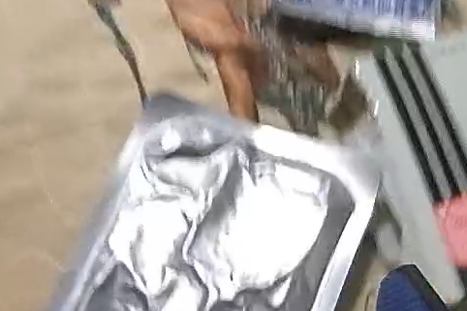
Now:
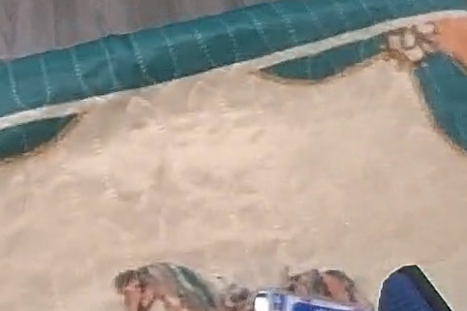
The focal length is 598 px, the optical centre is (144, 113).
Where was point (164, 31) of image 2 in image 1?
out of view
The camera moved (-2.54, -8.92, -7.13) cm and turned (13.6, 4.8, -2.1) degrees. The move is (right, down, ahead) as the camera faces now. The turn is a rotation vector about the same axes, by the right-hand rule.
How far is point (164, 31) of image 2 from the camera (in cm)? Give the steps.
Same point in image 1: out of view, so can't triangulate
Estimated depth: about 35.8 cm
